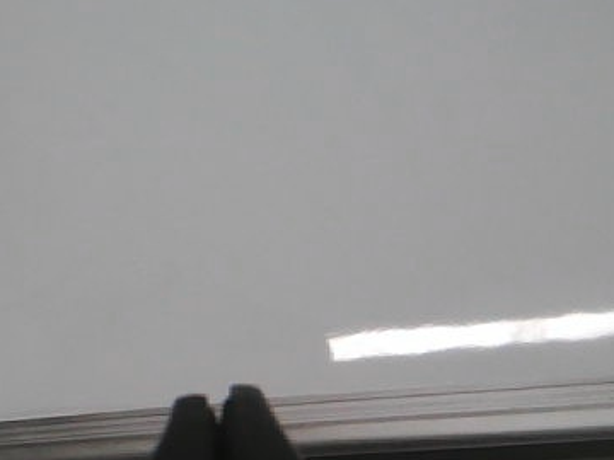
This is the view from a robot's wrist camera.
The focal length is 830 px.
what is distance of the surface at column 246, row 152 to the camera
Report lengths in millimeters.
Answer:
331
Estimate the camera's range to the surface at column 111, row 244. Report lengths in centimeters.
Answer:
33.1
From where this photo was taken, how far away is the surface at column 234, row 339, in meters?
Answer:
0.318
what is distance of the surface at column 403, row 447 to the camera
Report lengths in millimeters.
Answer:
302
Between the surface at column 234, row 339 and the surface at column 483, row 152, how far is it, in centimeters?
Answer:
11.7
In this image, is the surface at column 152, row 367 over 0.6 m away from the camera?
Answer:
nope
